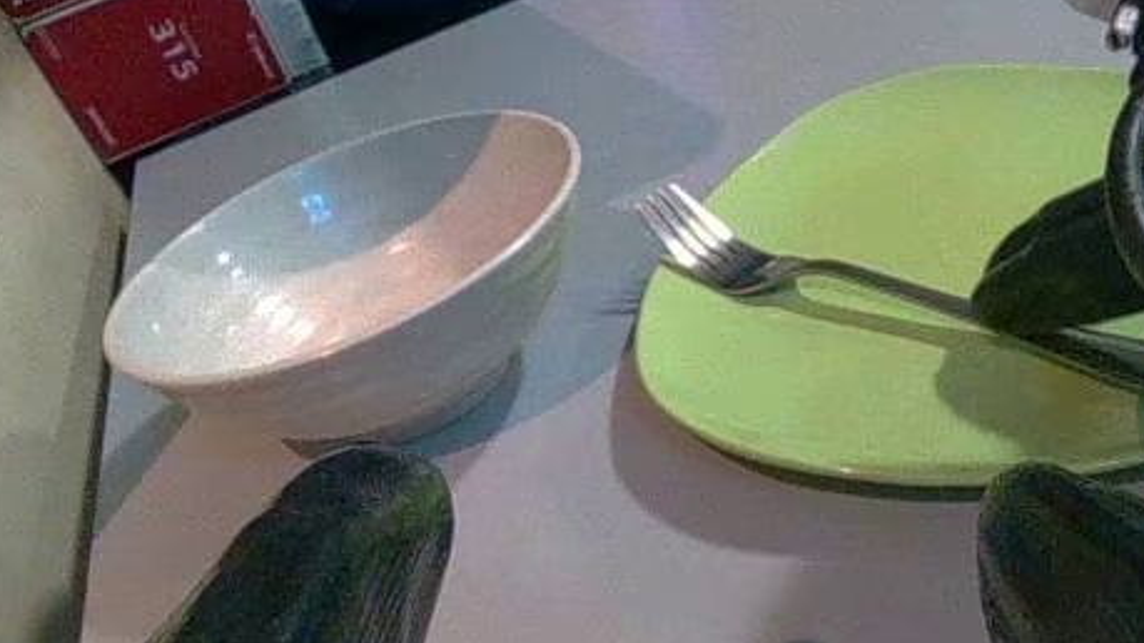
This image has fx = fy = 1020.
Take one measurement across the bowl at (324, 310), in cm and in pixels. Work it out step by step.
True size ≈ 12.2 cm
Opposite edges: (145, 383), (561, 216)
Apparent size = sqrt((561 - 145)^2 + (383 - 216)^2) = 448 px
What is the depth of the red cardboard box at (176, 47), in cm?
70.8
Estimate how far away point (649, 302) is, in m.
0.330
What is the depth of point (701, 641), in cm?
23.7
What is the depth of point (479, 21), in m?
0.714
